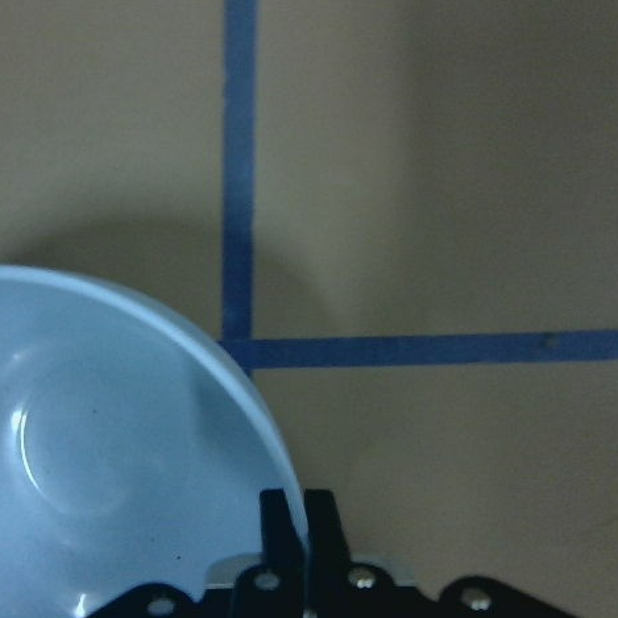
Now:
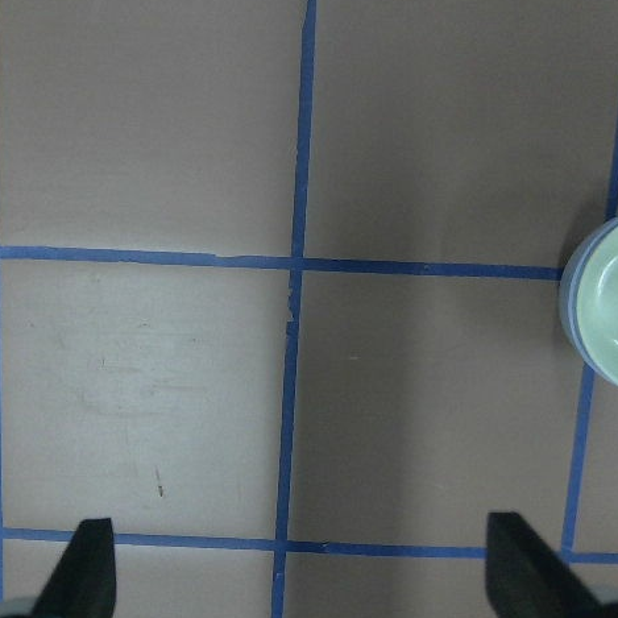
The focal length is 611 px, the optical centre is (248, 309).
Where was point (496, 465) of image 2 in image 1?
out of view
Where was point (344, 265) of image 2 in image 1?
[355, 349]
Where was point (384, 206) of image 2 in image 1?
[443, 201]
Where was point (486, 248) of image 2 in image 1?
out of view
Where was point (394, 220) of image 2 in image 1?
[470, 235]
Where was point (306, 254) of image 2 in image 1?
[262, 331]
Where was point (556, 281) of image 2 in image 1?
out of view
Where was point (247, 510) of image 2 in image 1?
out of view
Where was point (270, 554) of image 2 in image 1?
out of view
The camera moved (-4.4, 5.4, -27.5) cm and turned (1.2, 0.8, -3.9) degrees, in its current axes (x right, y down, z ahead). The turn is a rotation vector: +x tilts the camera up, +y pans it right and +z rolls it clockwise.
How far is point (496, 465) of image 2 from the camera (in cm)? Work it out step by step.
In image 1: out of view, so can't triangulate
Depth by eye ≈ 49.9 cm
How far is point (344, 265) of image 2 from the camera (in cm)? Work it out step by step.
In image 1: (355, 349)
Lens distortion: small
With the camera's turn undone = (355, 349) rotated by (-1.2, -0.8, 3.9) degrees = (343, 369)
Disparity in y = 369 − 265 = 104 px
Pixels from centre = 369 − 309 = 60 px
Depth = (focal length × move down − pixels from centre × move ahead) / disparity = (611 × 5.4 − 60 × (-27.5)) / 104 = (3299.4 − (-1650)) / 104 = 4949.4 / 104 = 47.6 cm
